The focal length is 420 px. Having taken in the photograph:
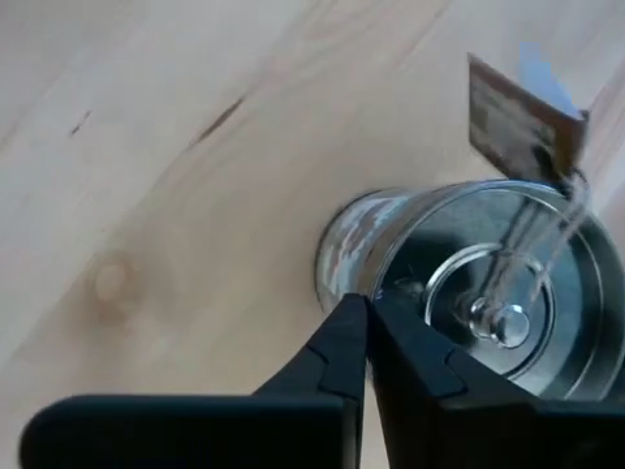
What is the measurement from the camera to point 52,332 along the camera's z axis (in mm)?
167

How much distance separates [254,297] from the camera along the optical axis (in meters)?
0.186

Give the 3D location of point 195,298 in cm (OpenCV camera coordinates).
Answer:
(-4.9, 2.7, 18.0)

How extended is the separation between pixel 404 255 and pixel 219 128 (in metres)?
0.098

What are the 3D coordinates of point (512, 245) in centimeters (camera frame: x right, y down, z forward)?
(6.0, 0.3, 12.4)

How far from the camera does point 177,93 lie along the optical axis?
0.170 metres

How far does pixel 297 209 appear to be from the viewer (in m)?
0.187

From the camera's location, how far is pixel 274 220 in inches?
7.29

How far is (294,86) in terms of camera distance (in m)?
0.181

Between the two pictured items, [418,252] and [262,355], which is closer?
[418,252]

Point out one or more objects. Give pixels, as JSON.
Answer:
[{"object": "paper tag", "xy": [518, 111]}]

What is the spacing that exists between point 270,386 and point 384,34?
17.5 centimetres

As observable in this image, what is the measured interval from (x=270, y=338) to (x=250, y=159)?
0.079m

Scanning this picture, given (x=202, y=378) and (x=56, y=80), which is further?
(x=202, y=378)

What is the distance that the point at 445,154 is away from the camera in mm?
203

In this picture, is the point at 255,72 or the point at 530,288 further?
the point at 255,72

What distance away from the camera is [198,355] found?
0.599 ft
